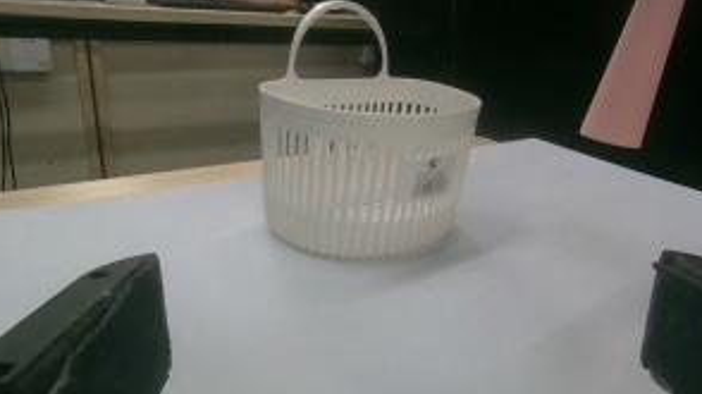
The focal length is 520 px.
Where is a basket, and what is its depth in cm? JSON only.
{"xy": [368, 170], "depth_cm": 31.5}
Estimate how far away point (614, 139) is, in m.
0.26
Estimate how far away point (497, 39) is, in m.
1.32
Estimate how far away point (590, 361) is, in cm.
27.3
